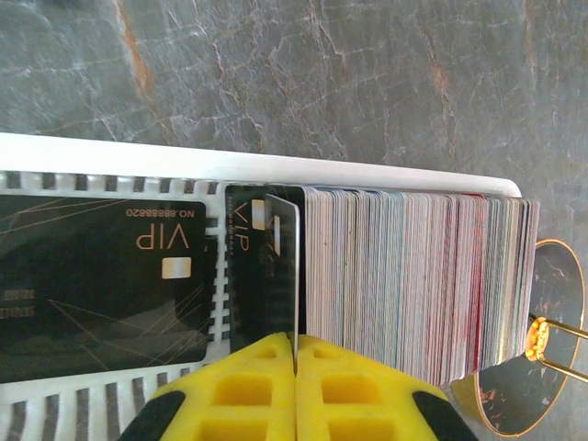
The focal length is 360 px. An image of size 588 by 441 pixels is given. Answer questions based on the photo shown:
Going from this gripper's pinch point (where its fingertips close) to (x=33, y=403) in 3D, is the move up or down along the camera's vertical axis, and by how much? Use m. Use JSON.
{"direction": "down", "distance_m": 0.030}

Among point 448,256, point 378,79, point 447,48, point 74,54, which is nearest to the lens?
point 74,54

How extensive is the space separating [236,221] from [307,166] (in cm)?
3.7

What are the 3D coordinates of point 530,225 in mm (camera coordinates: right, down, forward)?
(117, 4, 180)

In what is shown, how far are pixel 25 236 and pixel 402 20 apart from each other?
20.3 cm

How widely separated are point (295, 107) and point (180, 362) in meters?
0.124

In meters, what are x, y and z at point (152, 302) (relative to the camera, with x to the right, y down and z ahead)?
(-0.057, 0.033, 0.140)

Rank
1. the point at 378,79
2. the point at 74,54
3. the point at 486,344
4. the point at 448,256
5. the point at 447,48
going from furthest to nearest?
1. the point at 447,48
2. the point at 378,79
3. the point at 486,344
4. the point at 448,256
5. the point at 74,54

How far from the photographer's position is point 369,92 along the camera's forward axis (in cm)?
19.0

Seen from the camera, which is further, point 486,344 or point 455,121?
point 455,121

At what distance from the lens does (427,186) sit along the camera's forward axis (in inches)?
6.29

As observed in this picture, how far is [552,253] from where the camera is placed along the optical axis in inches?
10.66

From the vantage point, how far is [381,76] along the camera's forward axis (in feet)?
0.633

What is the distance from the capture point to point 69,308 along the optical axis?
126mm

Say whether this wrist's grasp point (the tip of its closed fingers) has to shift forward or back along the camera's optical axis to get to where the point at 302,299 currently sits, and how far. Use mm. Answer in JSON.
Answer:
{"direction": "forward", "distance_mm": 21}

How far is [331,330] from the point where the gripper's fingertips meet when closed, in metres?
0.030

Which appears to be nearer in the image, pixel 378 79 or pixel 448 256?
pixel 448 256

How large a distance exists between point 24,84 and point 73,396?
0.364ft

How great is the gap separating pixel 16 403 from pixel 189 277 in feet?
0.227

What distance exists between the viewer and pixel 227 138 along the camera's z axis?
6.07 inches

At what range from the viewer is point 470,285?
159mm

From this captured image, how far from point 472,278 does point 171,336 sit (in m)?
0.132

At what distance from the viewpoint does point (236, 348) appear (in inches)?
6.01

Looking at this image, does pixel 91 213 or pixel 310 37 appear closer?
pixel 91 213

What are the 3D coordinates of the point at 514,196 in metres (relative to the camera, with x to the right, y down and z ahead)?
(0.117, -0.012, 0.193)

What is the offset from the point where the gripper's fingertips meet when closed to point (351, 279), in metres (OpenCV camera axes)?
(0.018, -0.014, 0.030)

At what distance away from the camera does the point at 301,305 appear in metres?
0.114
